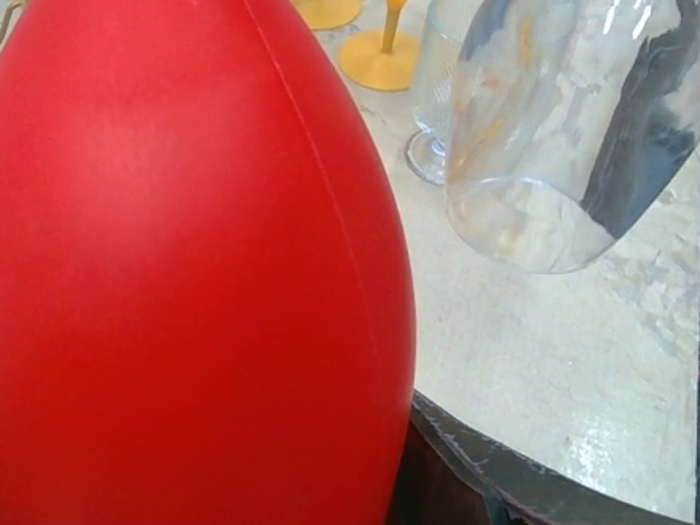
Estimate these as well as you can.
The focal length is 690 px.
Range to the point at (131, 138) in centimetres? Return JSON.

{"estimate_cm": 6.9}

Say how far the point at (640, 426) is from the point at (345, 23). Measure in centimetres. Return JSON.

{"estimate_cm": 38.0}

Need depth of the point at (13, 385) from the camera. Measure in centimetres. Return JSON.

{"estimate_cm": 7.1}

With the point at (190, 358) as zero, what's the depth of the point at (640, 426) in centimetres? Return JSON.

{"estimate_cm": 32.3}

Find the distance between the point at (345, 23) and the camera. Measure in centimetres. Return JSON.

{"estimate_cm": 58.4}

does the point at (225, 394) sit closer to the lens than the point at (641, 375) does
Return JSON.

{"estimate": true}

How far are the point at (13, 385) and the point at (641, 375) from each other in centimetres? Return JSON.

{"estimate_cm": 39.9}

